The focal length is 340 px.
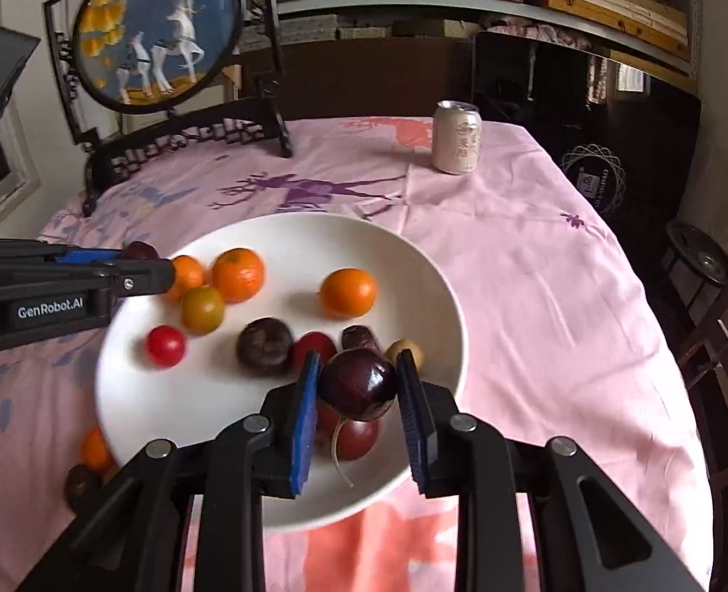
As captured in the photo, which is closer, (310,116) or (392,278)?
(392,278)

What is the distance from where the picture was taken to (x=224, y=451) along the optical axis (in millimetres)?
64

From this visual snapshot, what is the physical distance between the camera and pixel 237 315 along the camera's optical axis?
0.817 feet

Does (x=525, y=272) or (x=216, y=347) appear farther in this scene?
(x=525, y=272)

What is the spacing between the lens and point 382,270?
0.260 metres

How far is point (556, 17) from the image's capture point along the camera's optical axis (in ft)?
2.303

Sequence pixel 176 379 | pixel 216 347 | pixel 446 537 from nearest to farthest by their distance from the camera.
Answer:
1. pixel 446 537
2. pixel 176 379
3. pixel 216 347

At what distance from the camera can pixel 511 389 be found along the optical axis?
196 millimetres

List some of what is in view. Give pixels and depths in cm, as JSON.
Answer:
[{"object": "can", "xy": [457, 137], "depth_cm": 37.6}]

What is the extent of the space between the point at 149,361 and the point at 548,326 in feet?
0.994

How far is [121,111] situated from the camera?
1.260 feet

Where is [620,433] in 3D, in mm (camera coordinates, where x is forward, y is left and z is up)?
(157, -166, -93)

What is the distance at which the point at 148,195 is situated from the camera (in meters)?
0.420

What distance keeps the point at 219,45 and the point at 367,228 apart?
0.423 metres

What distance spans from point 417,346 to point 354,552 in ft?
0.432

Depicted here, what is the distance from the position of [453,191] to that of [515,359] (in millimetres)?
221

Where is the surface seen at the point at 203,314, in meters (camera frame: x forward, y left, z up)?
(0.217, 0.113, -0.014)

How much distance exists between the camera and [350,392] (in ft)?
0.360
